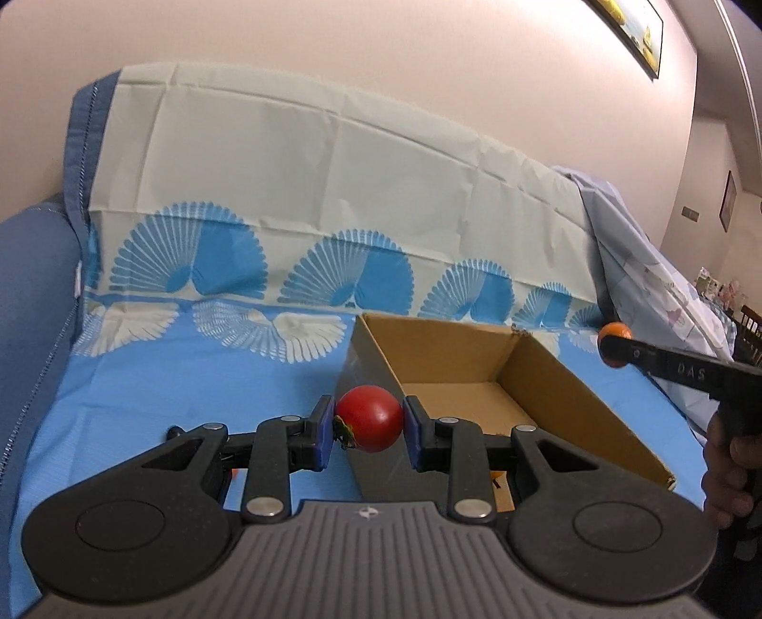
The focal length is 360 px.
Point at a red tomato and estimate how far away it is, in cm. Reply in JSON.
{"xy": [369, 415], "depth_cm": 13.7}
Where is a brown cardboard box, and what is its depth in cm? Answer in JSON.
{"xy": [493, 377], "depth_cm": 54.8}
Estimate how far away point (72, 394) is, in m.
0.302
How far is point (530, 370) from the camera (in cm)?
49.6
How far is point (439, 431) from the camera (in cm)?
10.6
